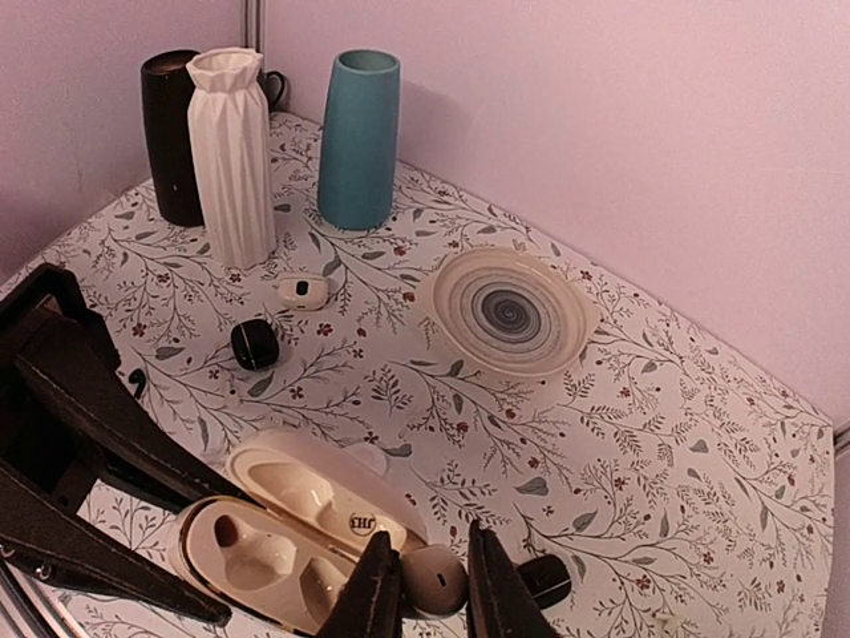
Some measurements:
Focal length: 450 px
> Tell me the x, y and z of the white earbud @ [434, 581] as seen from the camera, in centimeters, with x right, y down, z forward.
(0.2, 5.1, 7.7)
